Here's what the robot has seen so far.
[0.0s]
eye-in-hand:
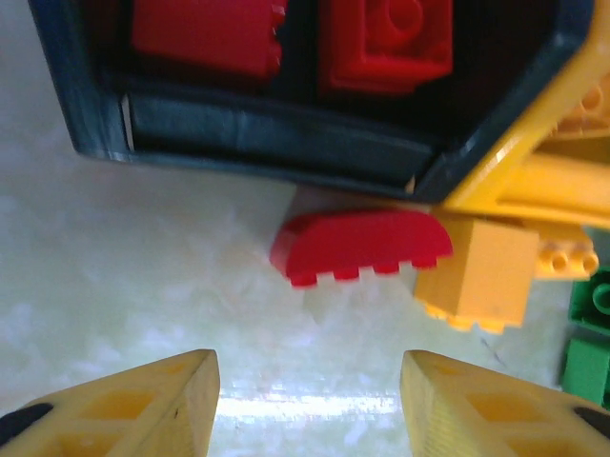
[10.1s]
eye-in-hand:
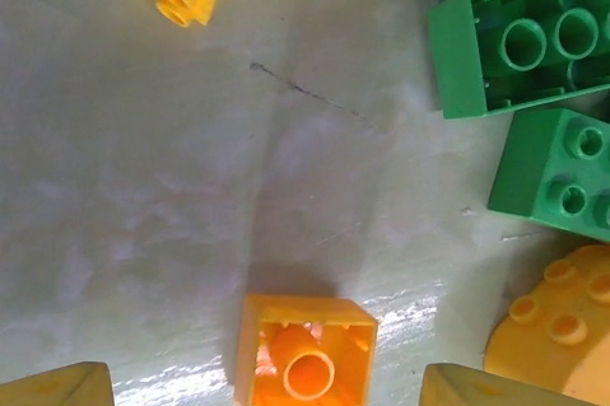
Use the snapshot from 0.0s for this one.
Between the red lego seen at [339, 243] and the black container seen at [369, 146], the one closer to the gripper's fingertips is the red lego.
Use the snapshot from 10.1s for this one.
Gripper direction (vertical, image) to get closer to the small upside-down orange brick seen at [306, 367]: down.
